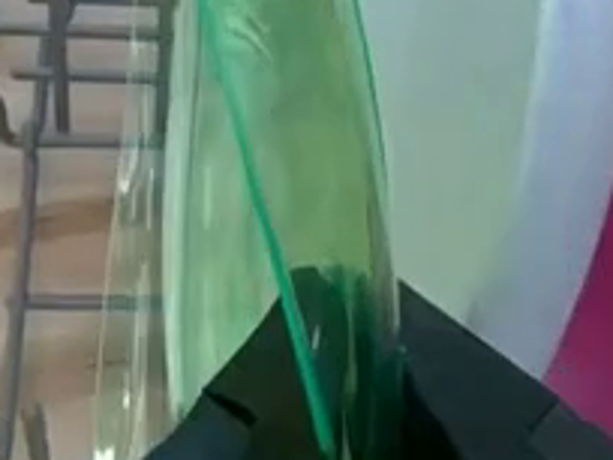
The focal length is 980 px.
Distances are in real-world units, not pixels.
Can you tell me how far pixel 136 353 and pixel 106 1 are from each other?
0.13 metres

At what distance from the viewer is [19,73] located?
313 millimetres

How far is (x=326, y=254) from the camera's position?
0.266ft

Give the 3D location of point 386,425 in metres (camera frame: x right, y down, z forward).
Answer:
(0.006, 0.016, 0.081)

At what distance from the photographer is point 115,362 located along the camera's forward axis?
282 millimetres

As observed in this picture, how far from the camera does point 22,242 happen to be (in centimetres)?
29.2

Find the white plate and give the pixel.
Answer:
(494, 25)

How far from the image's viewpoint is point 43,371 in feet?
0.91

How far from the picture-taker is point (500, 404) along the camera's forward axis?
2.95 inches

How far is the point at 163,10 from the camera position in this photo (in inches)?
13.43

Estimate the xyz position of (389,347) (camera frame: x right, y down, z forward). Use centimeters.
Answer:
(0.7, 0.9, 8.2)

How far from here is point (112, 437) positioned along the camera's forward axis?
0.887ft
